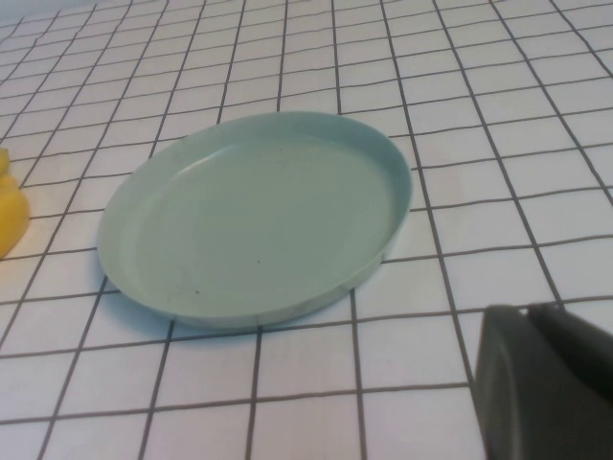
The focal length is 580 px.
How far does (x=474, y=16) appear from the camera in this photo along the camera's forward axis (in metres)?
0.586

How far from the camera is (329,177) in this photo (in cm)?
40.2

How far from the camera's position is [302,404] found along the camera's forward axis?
27.7 centimetres

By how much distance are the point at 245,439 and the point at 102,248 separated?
158 millimetres

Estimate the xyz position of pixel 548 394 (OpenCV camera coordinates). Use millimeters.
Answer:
(32, 20, 78)

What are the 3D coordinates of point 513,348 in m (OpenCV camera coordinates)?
(0.033, 0.017, 0.094)

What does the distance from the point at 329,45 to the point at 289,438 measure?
0.436m

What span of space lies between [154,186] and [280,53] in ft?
0.829

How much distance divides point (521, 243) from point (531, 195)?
0.153 feet

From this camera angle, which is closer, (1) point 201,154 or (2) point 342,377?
(2) point 342,377

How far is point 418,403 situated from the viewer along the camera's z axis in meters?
0.268

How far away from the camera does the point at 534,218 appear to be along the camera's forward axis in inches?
13.75

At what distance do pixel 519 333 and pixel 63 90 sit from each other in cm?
61.3

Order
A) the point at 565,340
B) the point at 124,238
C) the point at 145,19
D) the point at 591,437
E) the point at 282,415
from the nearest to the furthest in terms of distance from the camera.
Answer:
the point at 591,437 < the point at 565,340 < the point at 282,415 < the point at 124,238 < the point at 145,19

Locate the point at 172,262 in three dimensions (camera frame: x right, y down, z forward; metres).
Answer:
(-0.082, 0.012, 0.361)

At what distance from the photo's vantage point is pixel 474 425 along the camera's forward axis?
0.838ft

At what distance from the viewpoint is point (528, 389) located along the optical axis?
0.080m

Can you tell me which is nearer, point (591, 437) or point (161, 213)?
point (591, 437)

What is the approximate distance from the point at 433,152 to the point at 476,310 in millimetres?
152

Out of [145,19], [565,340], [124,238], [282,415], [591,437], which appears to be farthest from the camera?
[145,19]

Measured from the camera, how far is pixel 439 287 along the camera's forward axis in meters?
0.319

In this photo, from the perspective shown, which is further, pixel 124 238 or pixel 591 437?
pixel 124 238

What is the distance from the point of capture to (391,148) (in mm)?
391
